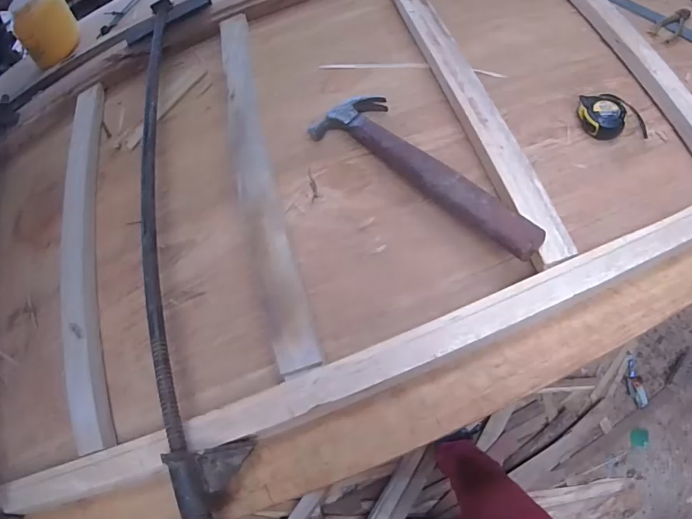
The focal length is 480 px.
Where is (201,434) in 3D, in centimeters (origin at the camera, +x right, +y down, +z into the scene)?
(-15.6, 17.3, 45.3)

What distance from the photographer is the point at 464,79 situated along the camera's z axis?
58.6 cm

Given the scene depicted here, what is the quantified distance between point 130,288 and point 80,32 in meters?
1.017

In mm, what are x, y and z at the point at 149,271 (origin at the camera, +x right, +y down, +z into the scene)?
(-225, 12, 508)

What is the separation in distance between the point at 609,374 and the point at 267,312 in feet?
4.466

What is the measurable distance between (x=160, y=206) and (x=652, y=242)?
63.4cm

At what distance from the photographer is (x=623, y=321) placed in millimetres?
459

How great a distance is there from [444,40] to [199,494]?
0.645m

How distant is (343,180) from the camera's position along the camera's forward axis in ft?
1.969

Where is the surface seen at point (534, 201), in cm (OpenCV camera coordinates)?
(20.7, -6.5, 49.8)

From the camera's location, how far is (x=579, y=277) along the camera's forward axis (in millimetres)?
443

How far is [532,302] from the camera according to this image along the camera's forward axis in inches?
17.61

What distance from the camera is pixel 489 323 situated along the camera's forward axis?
17.65 inches

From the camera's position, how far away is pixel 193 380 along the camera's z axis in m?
0.530

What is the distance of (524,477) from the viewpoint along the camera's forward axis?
1.334 m

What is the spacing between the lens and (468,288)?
514mm
